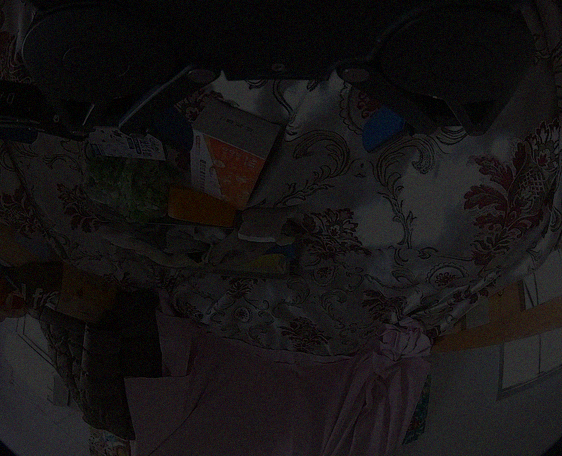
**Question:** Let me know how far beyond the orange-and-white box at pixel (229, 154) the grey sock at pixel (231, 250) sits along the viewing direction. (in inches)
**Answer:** The gap is 6.8 inches.

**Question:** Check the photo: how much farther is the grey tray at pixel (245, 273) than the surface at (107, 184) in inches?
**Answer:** The grey tray at pixel (245, 273) is farther by 12.3 inches.

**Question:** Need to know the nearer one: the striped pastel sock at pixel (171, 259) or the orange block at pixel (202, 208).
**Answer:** Looks like the orange block.

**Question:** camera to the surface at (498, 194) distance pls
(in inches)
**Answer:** Looks like 7.2 inches.

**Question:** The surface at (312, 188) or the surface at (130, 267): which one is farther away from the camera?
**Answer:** It would be the surface at (130, 267).

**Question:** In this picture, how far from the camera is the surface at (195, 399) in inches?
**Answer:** About 35.9 inches from the camera.

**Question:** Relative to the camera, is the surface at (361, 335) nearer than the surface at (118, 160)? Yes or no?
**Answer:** no

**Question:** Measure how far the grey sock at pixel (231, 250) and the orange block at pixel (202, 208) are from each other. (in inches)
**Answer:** Estimated: 4.0 inches.

